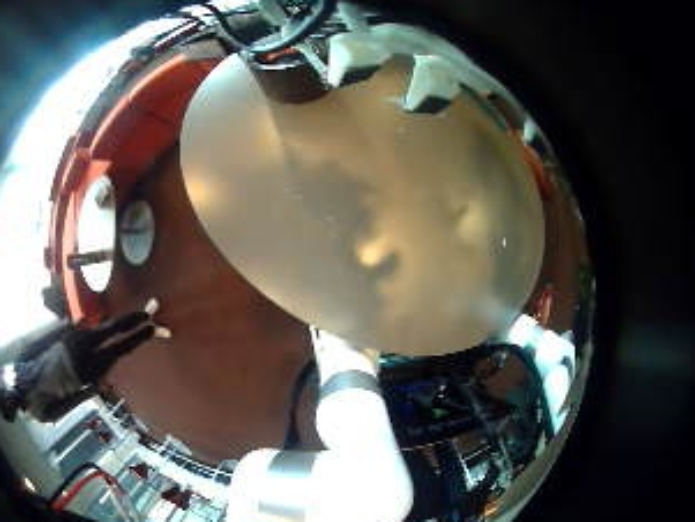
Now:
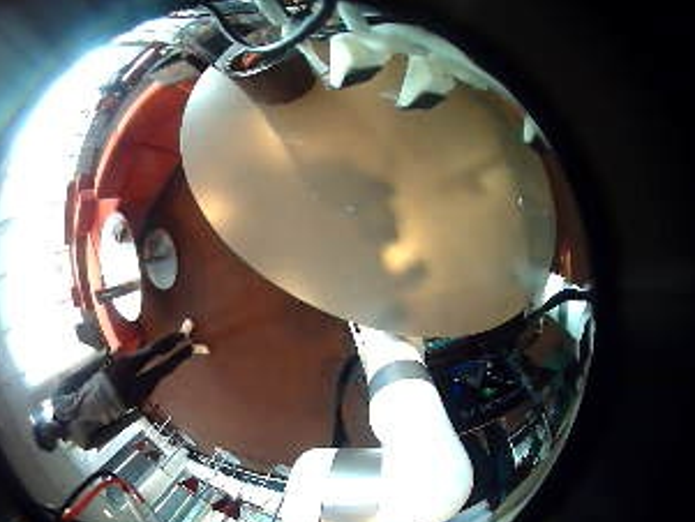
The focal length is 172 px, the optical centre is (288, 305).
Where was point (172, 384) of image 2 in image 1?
[129, 365]
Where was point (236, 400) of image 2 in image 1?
[192, 390]
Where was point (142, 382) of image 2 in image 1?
[100, 358]
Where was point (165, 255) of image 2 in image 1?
[142, 229]
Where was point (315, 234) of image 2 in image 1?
[292, 235]
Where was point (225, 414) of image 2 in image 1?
[179, 403]
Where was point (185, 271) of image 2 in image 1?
[160, 249]
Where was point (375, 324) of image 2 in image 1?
[336, 332]
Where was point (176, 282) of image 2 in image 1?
[148, 259]
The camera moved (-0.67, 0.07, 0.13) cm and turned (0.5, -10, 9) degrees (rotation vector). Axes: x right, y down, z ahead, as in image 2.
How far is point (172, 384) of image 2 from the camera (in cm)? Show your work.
Match in image 1: (129, 365)
Lens distortion: too large to triangulate
Depth by eye ≈ 219.7 cm
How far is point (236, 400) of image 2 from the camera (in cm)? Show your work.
Match in image 1: (192, 390)
Lens distortion: too large to triangulate
Depth by eye ≈ 172.5 cm
